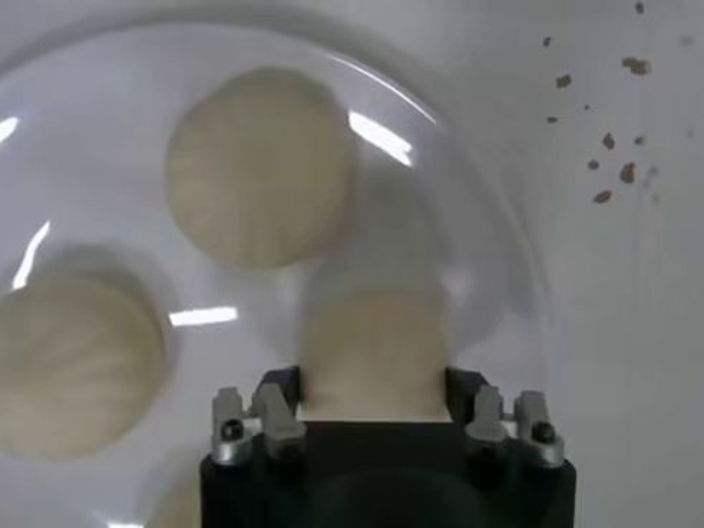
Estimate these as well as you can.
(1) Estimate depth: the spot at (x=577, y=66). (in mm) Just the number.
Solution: 247
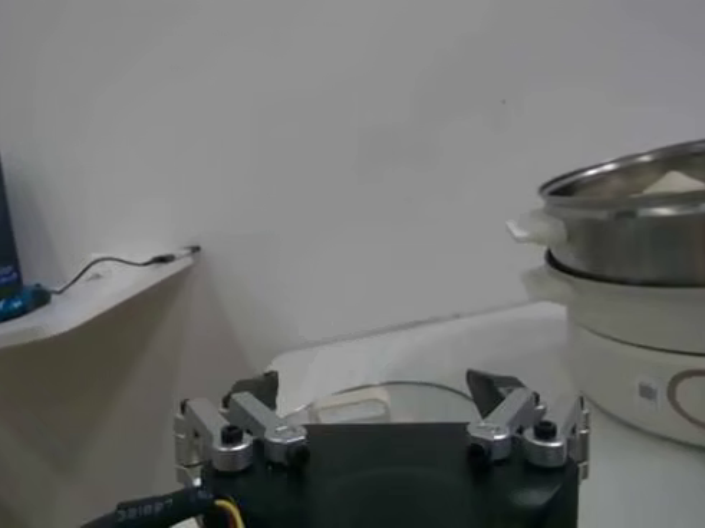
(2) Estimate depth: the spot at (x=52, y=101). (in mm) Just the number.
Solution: 789
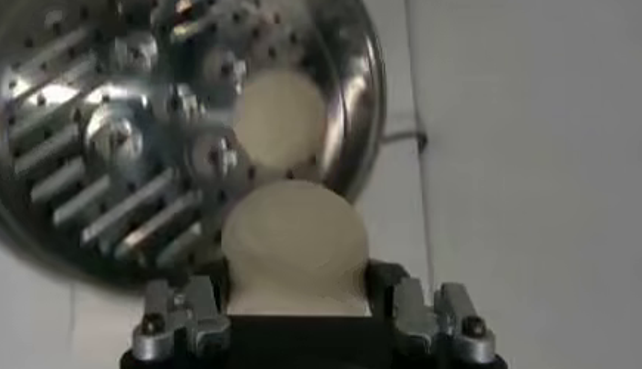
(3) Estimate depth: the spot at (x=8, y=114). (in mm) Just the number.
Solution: 299
